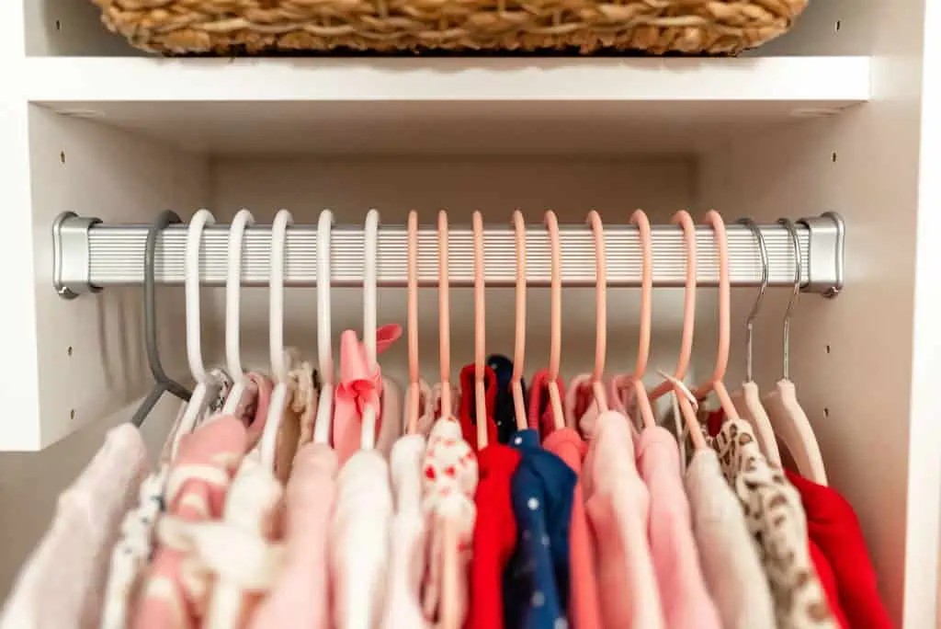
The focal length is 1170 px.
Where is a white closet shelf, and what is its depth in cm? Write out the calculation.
Pixel: (447, 102)
Endpoints: (35, 102), (865, 96)
Size in the image = sqrt((865 - 35)**2 + (102 - 96)**2) = 830 px
True size ~ 39.5 cm
Depth = focal length * true size / size in the image = 1170 * 39.5 / 830 = 55.7 cm
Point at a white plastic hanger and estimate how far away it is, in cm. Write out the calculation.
Pixel: (787, 395)
Endpoints: (782, 219), (805, 476)
Size in the image = sqrt((805 - 782)**2 + (476 - 219)**2) = 258 px
True size ~ 12.8 cm
Depth = focal length * true size / size in the image = 1170 * 12.8 / 258 = 58.0 cm
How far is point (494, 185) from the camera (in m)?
0.814
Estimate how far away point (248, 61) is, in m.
0.549
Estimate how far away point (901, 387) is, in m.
0.532
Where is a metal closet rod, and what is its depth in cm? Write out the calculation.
Pixel: (623, 252)
Endpoints: (59, 252), (844, 246)
Size in the image = sqrt((844 - 59)**2 + (252 - 246)**2) = 785 px
True size ~ 38.6 cm
Depth = focal length * true size / size in the image = 1170 * 38.6 / 785 = 57.5 cm
